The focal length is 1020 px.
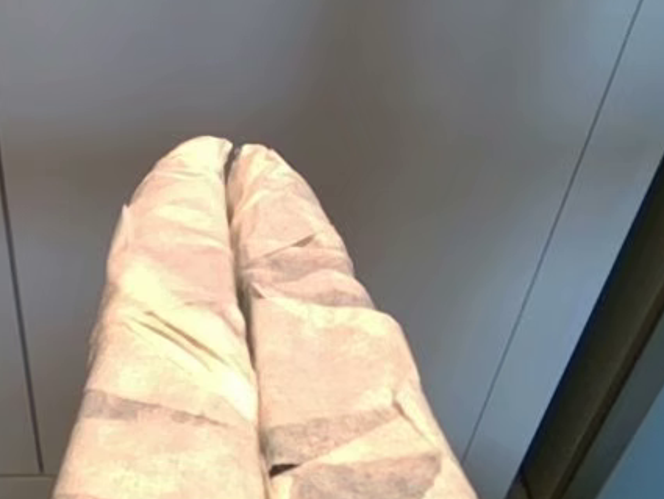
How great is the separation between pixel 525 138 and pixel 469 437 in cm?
40.3

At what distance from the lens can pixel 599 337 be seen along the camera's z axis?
1.07 meters

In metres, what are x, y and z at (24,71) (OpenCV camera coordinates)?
(-0.219, -0.127, 0.703)

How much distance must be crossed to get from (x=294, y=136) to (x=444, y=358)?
33.4 centimetres

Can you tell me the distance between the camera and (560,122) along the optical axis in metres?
0.84

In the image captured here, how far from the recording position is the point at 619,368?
3.399ft

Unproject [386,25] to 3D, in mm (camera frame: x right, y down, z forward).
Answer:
(33, -156, 740)

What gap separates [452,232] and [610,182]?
0.13m

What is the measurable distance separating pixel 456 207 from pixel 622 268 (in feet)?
0.70

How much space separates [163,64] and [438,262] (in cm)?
32.5

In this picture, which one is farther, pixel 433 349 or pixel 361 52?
pixel 433 349

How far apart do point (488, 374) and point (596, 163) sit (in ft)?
0.89

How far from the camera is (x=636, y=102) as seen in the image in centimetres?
84.0

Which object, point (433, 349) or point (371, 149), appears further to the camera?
point (433, 349)

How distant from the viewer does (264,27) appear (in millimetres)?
720

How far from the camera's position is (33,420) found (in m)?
0.99

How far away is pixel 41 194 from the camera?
786 millimetres

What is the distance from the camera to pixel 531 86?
0.81m

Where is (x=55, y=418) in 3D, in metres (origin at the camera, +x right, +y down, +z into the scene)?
(-0.274, 0.165, 0.989)

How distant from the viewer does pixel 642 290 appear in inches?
38.88
